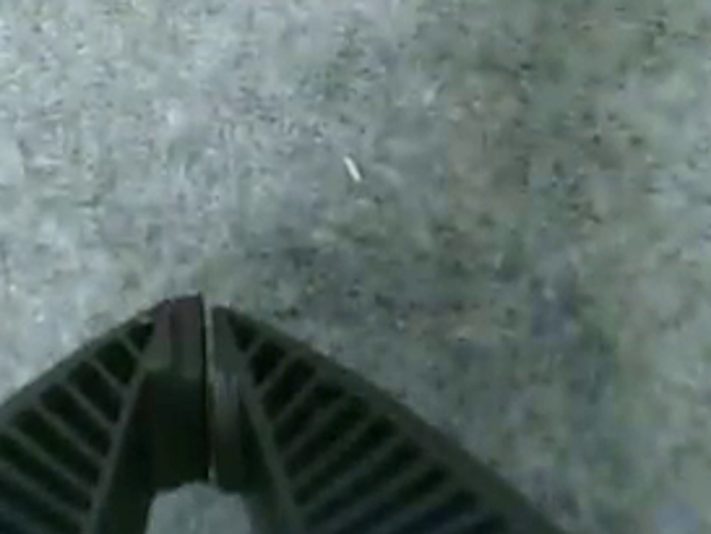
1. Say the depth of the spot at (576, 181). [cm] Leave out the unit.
16.7
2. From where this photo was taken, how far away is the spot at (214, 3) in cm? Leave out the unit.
16.8
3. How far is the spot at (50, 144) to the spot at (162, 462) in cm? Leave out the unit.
6.6
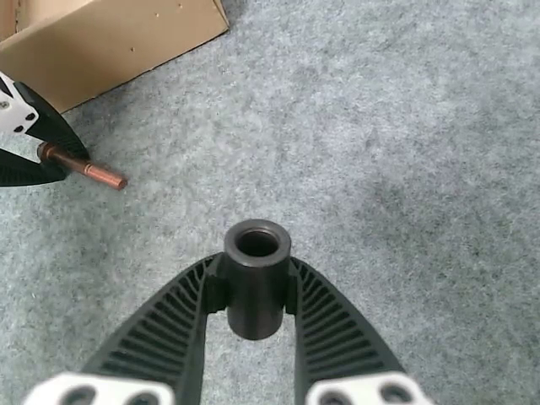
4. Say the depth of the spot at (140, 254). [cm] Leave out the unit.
24.6
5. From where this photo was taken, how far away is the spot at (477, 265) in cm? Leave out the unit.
19.2
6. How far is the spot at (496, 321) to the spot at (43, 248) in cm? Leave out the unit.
28.4
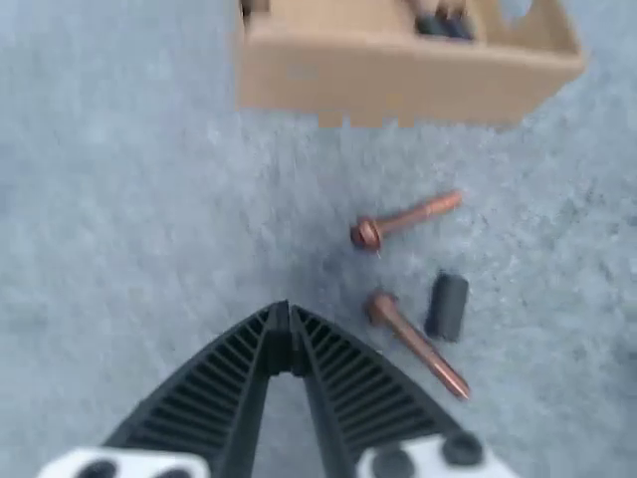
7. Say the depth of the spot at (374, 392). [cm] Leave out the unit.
9.2
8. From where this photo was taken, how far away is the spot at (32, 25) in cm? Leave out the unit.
24.4
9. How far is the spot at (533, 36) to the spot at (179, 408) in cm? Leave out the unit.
30.6
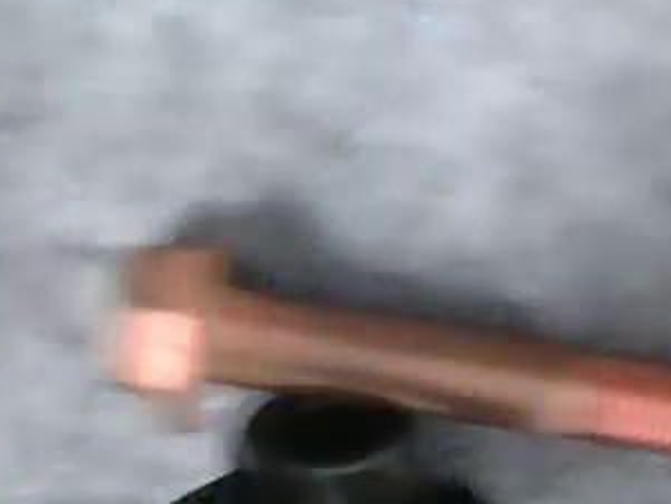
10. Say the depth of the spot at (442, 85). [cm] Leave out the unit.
9.8
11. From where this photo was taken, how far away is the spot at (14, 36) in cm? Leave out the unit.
9.8
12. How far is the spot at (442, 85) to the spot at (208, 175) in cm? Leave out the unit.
2.5
